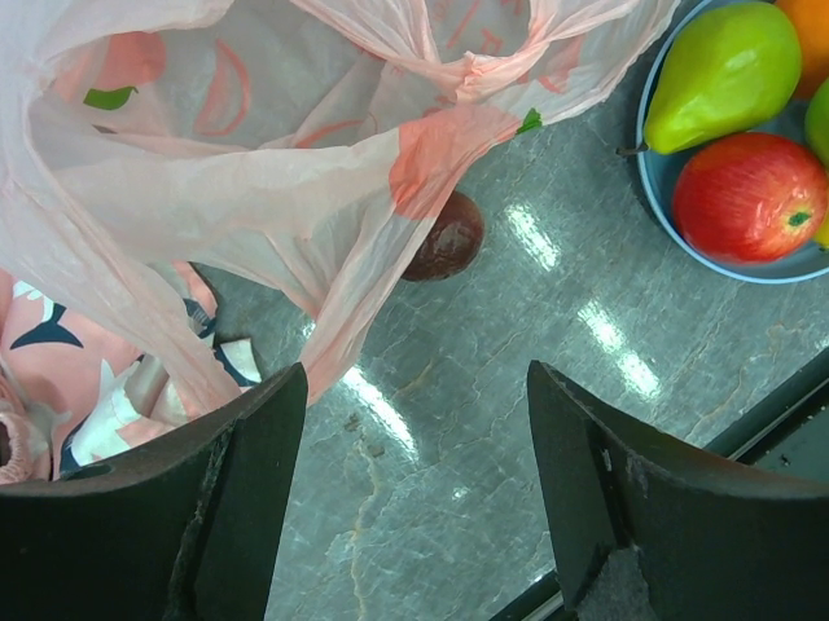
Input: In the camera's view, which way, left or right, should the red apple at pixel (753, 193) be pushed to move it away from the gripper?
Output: right
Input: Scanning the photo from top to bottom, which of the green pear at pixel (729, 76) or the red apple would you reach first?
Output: the green pear
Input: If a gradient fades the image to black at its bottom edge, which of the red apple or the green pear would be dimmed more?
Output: the red apple
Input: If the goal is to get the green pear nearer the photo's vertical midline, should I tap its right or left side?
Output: right
